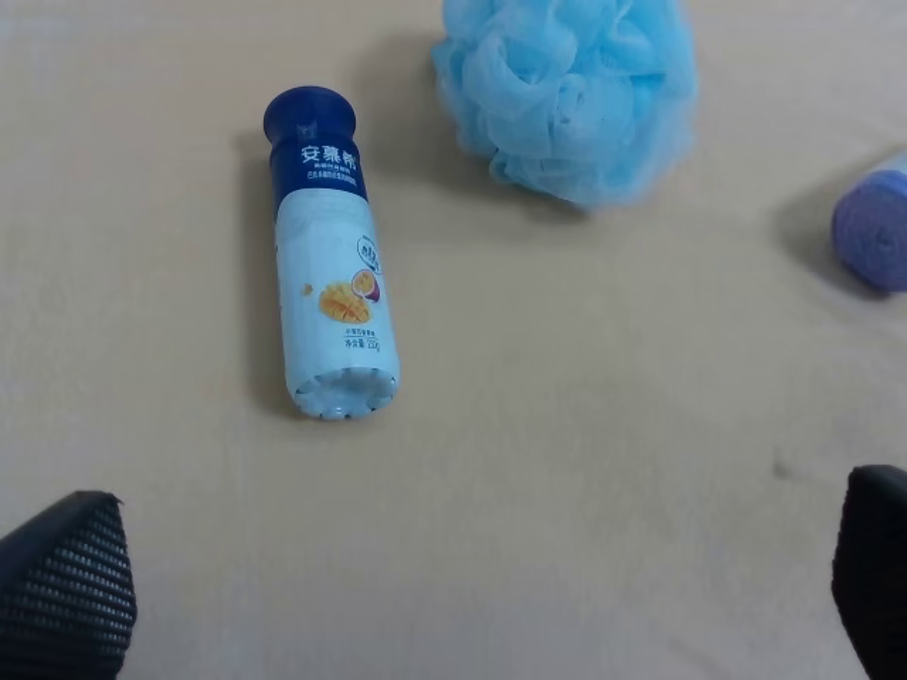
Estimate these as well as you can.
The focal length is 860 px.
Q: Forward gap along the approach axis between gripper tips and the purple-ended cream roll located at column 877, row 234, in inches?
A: 12 inches
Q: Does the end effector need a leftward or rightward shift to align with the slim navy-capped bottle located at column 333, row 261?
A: left
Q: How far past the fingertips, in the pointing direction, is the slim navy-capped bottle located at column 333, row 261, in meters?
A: 0.27 meters
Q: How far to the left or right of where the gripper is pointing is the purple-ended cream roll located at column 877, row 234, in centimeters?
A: 21 centimeters to the right
